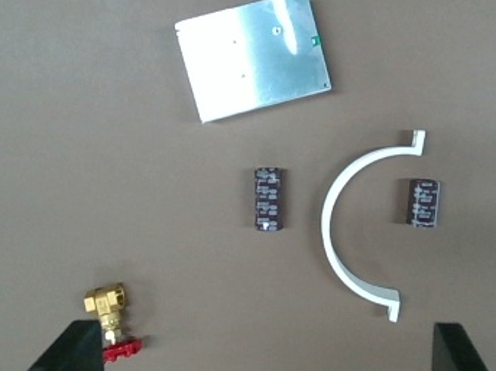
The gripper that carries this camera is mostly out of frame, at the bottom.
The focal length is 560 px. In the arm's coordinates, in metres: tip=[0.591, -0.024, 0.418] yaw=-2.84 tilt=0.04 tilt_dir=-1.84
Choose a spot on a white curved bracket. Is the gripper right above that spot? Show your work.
White curved bracket: at (382, 295)
Where the gripper would land: (284, 180)
Gap right in the image ≈ 0.098 m
Gap up in the image ≈ -0.120 m
Image right, in the arm's axes = (cos(yaw), sin(yaw)) = (cos(-2.84), sin(-2.84)) = (-0.955, -0.297)
Image up, in the arm's axes = (-sin(yaw), cos(yaw)) = (0.297, -0.955)
Move = gap right · image right + gap up · image up = 0.098 · (-0.955, -0.297) + (-0.120) · (0.297, -0.955) = (-0.129, 0.085) m
Goal = tip + move = (0.591, -0.024) + (-0.129, 0.085) = (0.462, 0.061) m
Length of the move = √((-0.129)² + 0.085²) = 0.154 m
Lined up (within 0.02 m)? 0.154 ≥ 0.02, so no
